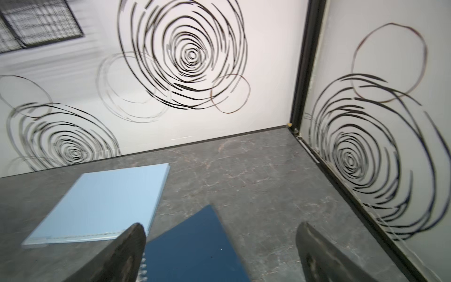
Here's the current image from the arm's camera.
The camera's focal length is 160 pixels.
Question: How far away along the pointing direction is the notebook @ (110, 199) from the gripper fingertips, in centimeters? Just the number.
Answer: 22

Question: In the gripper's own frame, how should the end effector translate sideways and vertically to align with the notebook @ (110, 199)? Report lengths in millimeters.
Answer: left: 272 / down: 205

